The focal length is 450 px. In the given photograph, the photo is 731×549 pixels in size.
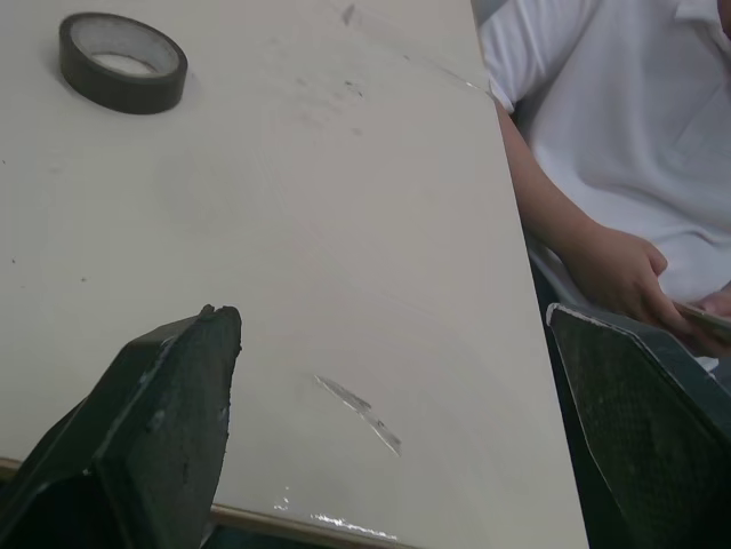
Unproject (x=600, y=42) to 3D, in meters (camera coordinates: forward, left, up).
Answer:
(0.558, -0.293, 0.284)

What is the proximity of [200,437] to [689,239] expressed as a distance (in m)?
0.698

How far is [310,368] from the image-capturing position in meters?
0.166

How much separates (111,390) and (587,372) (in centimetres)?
8.1

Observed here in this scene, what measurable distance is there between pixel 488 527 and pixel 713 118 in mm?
598

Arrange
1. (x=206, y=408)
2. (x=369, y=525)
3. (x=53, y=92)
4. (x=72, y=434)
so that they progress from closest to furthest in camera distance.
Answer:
1. (x=72, y=434)
2. (x=206, y=408)
3. (x=369, y=525)
4. (x=53, y=92)

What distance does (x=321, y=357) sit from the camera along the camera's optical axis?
0.171 m

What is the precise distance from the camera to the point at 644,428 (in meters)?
0.068

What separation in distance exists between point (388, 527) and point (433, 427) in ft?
0.142

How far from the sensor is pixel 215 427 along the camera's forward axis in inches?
3.26

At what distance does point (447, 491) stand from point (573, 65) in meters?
0.594

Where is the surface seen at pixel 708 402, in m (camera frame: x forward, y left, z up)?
(0.059, -0.046, -0.017)

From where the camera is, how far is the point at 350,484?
14.5 centimetres

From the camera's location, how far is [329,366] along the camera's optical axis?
0.170 meters

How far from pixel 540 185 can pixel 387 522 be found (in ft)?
1.572

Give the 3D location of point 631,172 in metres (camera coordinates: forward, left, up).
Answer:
(0.581, -0.345, 0.129)

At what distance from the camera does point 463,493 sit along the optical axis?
161mm

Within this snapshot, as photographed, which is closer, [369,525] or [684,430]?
[684,430]

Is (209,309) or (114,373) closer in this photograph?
(114,373)

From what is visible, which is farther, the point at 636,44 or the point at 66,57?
the point at 636,44

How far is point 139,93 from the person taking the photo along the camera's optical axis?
207mm

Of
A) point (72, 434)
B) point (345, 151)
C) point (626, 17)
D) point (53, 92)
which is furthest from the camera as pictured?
point (626, 17)

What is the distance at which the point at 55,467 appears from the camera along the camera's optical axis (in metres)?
0.056
